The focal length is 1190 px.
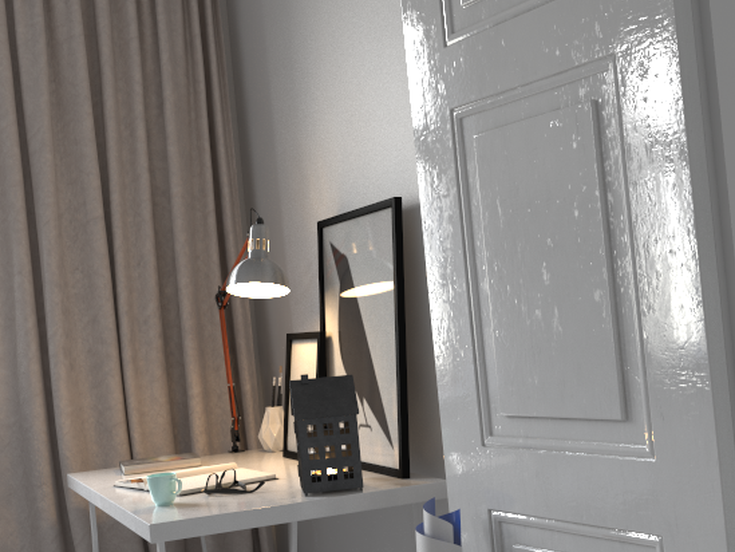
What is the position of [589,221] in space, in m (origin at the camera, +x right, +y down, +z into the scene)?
(0.34, -0.08, 1.86)

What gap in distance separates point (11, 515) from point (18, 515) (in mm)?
19

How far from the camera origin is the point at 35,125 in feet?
11.2

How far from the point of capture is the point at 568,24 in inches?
73.7

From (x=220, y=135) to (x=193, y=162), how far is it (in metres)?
0.12

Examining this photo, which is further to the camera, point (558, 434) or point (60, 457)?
point (60, 457)

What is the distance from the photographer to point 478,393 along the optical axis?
2.13 meters

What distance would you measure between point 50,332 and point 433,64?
1676 mm

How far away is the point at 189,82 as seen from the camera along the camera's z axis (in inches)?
145

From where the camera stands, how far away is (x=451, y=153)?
7.06ft

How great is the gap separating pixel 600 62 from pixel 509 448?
68 cm

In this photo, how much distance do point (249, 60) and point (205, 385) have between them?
3.29 ft

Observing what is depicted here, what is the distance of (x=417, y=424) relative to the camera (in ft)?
8.90

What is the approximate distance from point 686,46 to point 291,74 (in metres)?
1.77

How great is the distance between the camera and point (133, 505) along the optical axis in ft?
8.27

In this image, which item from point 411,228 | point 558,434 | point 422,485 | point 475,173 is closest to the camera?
point 558,434

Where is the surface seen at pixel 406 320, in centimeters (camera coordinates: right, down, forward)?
(9, 10, 273)

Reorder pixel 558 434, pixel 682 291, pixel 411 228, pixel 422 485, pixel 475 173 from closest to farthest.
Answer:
pixel 682 291 → pixel 558 434 → pixel 475 173 → pixel 422 485 → pixel 411 228

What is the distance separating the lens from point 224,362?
141 inches

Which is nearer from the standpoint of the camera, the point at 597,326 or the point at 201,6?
the point at 597,326

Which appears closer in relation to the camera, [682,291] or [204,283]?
[682,291]

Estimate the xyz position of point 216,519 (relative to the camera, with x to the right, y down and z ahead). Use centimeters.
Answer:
(-30, 48, 230)

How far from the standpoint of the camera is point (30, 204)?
3.50 metres
